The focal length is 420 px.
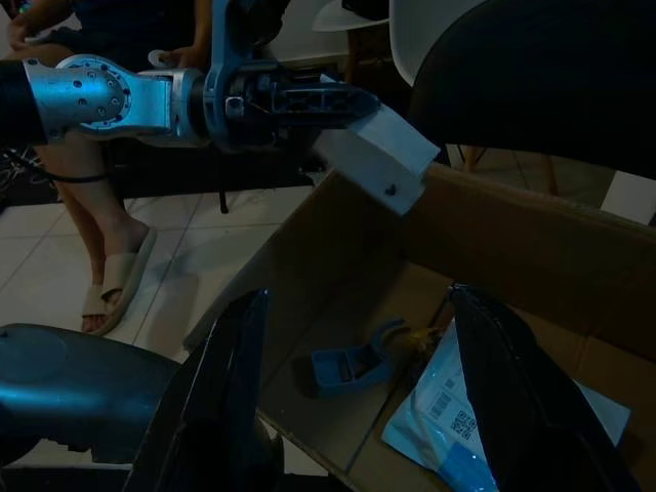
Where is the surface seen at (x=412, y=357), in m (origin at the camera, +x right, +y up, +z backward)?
(0.090, -0.125, -0.441)

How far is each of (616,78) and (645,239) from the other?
0.173m

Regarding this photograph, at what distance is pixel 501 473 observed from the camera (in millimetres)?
78

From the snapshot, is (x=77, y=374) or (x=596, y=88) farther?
(x=596, y=88)

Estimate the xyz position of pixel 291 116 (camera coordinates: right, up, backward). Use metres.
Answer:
(-0.023, 0.078, -0.262)

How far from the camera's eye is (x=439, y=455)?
352mm

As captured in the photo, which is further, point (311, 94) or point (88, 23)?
point (88, 23)

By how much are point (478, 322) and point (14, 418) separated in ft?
1.051

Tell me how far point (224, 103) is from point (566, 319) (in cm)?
40.8

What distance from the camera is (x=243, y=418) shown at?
0.079 metres

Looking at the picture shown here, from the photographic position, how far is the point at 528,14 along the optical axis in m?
0.433

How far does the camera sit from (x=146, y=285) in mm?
1103

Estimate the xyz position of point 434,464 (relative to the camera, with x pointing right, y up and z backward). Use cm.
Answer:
(9.1, -19.4, -35.5)

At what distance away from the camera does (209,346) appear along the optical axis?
8.0 cm

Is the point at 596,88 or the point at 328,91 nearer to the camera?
the point at 328,91

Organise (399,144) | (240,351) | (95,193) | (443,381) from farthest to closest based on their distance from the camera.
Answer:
(95,193) > (443,381) > (399,144) > (240,351)

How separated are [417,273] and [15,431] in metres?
0.410

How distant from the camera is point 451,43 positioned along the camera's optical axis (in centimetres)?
47.1

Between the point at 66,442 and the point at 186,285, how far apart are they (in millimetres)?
805

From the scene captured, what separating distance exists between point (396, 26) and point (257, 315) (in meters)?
0.991

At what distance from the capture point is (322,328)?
1.595ft

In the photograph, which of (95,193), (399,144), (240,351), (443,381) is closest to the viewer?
(240,351)

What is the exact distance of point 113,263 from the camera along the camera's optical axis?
93.3cm
